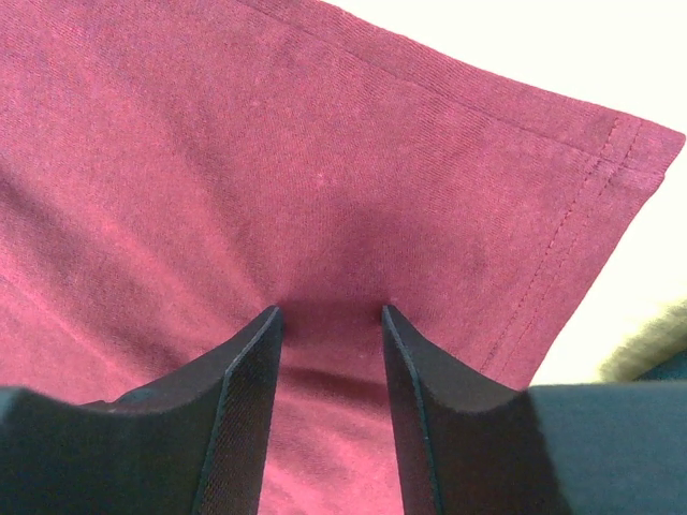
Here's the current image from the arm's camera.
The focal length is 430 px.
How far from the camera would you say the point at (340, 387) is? 16.6 centimeters
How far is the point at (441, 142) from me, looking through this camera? 12.9 centimeters
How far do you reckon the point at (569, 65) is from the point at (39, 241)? 18.2 centimeters
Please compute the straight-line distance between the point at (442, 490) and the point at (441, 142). 9.7 centimeters
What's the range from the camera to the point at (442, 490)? 6.5 centimeters
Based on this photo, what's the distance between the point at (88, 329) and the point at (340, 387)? 9.9 centimeters
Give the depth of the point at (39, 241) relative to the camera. 14.8 centimeters
